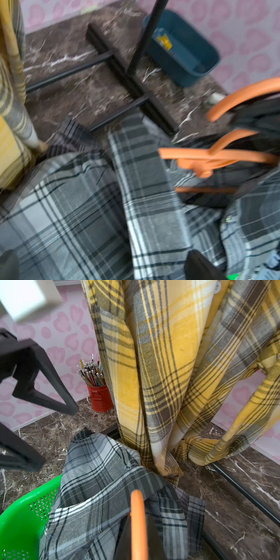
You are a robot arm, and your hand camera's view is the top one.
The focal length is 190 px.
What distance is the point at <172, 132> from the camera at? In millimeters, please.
512 millimeters.
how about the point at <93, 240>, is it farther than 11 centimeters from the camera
Yep.
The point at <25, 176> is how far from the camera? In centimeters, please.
19.8 centimeters.
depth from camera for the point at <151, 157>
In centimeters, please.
17.0 centimeters.
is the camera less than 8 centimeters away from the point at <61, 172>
Nope.
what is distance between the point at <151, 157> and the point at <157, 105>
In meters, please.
0.365 meters.
